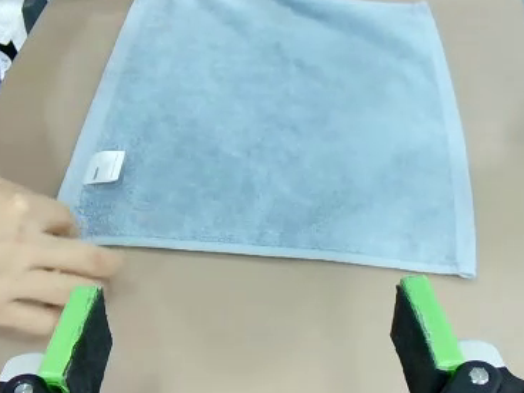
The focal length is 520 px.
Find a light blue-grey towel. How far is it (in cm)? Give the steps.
Location: (285, 123)
Endpoints: (90, 107), (462, 140)
Size in the image = √((462 - 90)² + (140 - 107)²) = 373 px
Physical size ≈ 35.3 cm
Depth = focal length · physical size / size in the image = 520 · 35.3 / 373 = 49.2 cm
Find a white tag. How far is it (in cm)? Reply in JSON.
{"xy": [104, 165], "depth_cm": 43.1}
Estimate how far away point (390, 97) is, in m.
0.492
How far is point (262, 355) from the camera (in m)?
0.343
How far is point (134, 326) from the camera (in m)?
0.351
